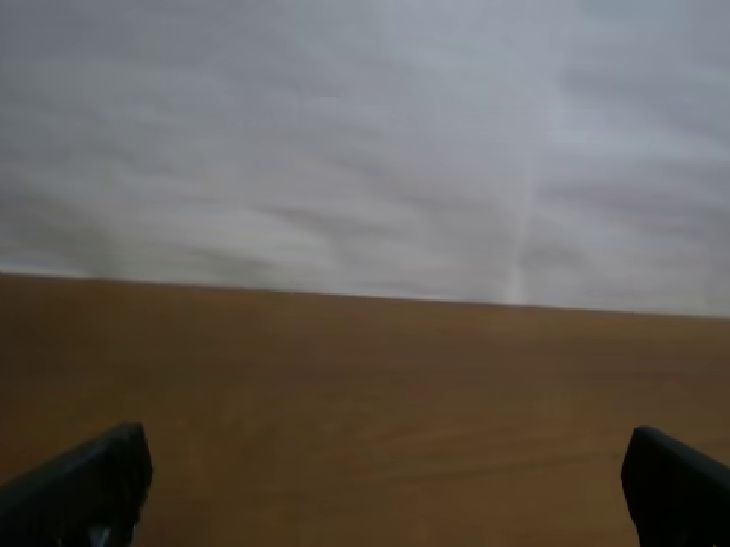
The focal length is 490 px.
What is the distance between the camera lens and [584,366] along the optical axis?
0.550 m

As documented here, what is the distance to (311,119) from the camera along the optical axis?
0.581m

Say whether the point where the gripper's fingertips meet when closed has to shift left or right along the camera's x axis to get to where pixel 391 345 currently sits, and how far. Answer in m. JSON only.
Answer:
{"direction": "right", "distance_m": 0.027}

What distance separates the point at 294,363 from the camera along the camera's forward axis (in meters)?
0.505

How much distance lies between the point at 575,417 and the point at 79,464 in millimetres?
466

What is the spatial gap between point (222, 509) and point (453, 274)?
1.398ft

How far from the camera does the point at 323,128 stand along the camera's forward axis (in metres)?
0.585

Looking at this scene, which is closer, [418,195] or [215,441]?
[215,441]

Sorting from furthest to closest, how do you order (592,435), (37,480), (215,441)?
(592,435)
(215,441)
(37,480)

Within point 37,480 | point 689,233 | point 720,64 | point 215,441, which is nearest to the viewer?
point 37,480

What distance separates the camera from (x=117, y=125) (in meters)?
0.574

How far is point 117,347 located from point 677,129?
69.8cm

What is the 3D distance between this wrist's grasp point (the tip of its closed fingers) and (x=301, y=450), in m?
0.319

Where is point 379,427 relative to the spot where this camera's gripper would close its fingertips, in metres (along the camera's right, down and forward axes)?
(0.009, 0.098, 0.329)

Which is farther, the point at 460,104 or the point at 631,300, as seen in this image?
the point at 631,300

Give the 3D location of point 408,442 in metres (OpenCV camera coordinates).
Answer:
(0.037, 0.142, 0.410)

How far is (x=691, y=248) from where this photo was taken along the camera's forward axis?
2.179 feet

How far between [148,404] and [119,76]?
36.6cm

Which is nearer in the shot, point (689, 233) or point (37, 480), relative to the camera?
point (37, 480)

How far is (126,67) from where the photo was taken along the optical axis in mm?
551

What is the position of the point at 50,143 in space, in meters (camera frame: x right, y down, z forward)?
(-0.362, -0.150, 0.577)

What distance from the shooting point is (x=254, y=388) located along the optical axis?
46.1 cm

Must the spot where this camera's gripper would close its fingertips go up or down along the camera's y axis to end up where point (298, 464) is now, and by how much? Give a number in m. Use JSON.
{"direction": "down", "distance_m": 0.110}

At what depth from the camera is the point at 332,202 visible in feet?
2.035

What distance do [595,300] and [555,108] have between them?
27.8cm

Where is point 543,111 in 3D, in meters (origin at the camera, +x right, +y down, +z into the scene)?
(0.217, -0.196, 0.587)

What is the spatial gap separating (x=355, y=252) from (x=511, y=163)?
229 mm
